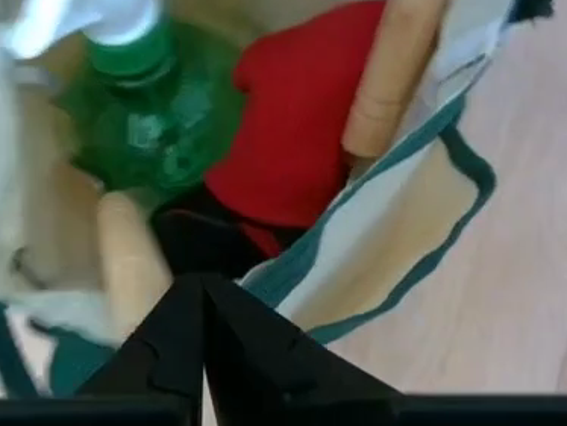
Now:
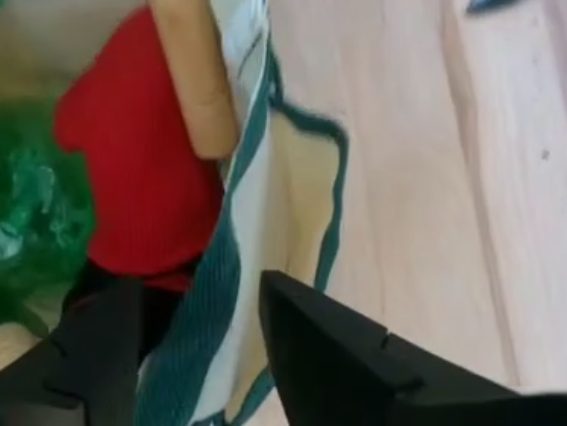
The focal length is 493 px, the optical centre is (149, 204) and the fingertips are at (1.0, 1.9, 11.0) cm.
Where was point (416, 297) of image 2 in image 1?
[479, 365]
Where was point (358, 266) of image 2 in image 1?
[438, 311]
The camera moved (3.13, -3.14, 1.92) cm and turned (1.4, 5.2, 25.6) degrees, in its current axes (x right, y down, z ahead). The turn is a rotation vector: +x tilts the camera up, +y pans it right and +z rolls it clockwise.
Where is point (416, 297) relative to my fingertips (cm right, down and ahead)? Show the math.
Same point in image 1: (479, 365)
Lens distortion: small
Corrected for the turn = (479, 365) rotated by (-1.4, -5.2, -25.6) degrees = (457, 227)
Parallax in y = 227 - 297 = -70 px
Pixels from centre = 227 - 204 = 23 px
Depth = (focal length * move down - pixels from centre * move ahead) / parallax = (493 * (-3.14) - 23 * 1.92) / (-70) = (-1548.02 - 44.16) / (-70) = -1592.18 / (-70) = 22.7 cm
Right of the camera = (x - centre x) * depth / focal length = (416 - 149) * 22.7 / 493 = 12.3 cm
Down from the camera = (y - centre y) * depth / focal length = (297 - 204) * 22.7 / 493 = 4.3 cm
Offset = (right, down, depth) - fingertips = (12.3, 4.3, 22.7) - (1.0, 1.9, 11.0) = (11.3, 2.4, 11.7) cm
Between the fingers? no
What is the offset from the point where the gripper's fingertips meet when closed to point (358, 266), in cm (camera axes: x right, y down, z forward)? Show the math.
Same point in image 1: (438, 311)
Lens distortion: small
Corrected for the turn = (438, 311) rotated by (-1.4, -5.2, -25.6) degrees = (402, 198)
Parallax in y = 198 - 266 = -68 px
Pixels from centre = 198 - 204 = -6 px
Depth = (focal length * move down - pixels from centre * move ahead) / parallax = (493 * (-3.14) - (-6) * 1.92) / (-68) = (-1548.02 - (-11.52)) / (-68) = -1536.5 / (-68) = 22.6 cm
Right of the camera = (x - centre x) * depth / focal length = (358 - 149) * 22.6 / 493 = 9.6 cm
Down from the camera = (y - centre y) * depth / focal length = (266 - 204) * 22.6 / 493 = 2.8 cm
Offset = (right, down, depth) - fingertips = (9.6, 2.8, 22.6) - (1.0, 1.9, 11.0) = (8.6, 0.9, 11.6) cm
Between the fingers? no
